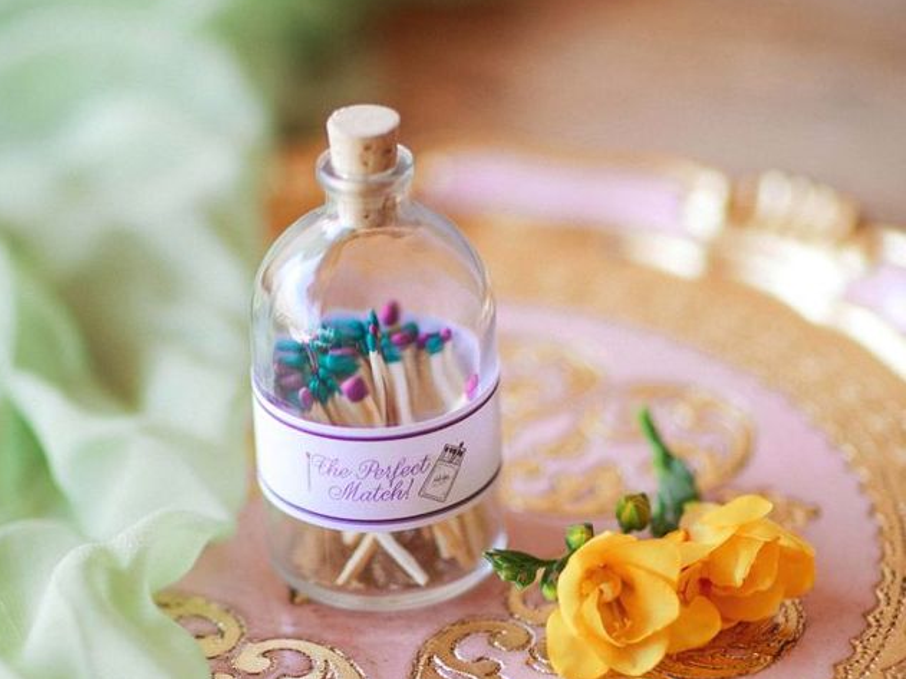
Report the depth value at the glass bottle at (378, 385). Roughly is fine. Tell me briefly.
0.50 m from the camera.
Can you estimate how wide the yellow flower at (623, 610) actually is? Roughly is fine. Tell me briefly.
0.03 m wide.
Before I do anything, I need to know how wide the glass bottle at (378, 385) is. Roughly is fine. Tell me briefly.
roughly 0.05 m
The paper label on bottle at (378, 465) — how long is it? Roughly is fine. Tell me briefly.
I'd say 0.05 m.
What's the physical length of the glass bottle at (378, 385)? Roughly is fine. Tell me briefly.
0.11 m.
From where this photo was taken, how far away is the bottle neck? Roughly is fine. Tell me briefly.
Somewhere near 0.48 m.
